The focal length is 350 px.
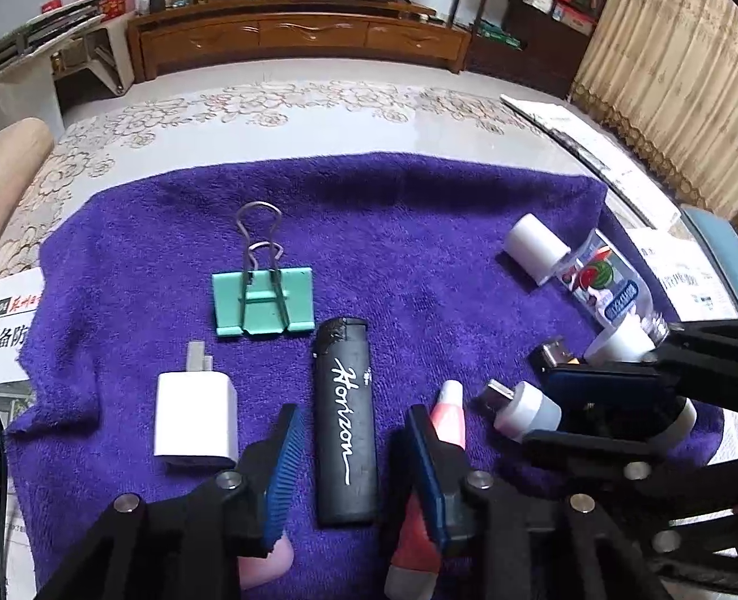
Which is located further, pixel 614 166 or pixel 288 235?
pixel 614 166

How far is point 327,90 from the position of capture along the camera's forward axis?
0.313m

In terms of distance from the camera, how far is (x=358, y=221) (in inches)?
7.40

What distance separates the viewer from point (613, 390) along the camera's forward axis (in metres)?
0.116

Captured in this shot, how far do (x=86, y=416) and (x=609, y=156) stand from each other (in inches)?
23.69

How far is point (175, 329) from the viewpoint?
13.4 cm

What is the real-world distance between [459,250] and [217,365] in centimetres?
13.9

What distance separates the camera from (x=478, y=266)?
0.188 metres

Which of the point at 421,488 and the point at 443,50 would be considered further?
the point at 443,50

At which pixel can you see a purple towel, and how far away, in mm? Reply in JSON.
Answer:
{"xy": [416, 216], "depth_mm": 199}

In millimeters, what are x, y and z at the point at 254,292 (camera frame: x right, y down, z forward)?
(-46, -3, 136)

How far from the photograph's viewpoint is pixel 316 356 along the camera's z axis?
0.441 ft

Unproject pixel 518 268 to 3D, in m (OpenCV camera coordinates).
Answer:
(0.088, -0.019, 0.192)

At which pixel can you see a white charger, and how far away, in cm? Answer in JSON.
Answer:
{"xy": [198, 420], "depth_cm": 9.4}

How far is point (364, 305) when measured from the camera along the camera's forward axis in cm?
15.9

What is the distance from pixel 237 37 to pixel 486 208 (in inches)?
71.88

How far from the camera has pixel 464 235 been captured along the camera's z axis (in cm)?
20.1

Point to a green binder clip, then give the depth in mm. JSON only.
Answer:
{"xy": [263, 301], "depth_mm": 137}

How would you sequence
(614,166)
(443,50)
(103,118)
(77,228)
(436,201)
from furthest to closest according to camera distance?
(443,50)
(614,166)
(103,118)
(436,201)
(77,228)

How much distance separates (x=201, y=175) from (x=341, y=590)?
19.0 centimetres
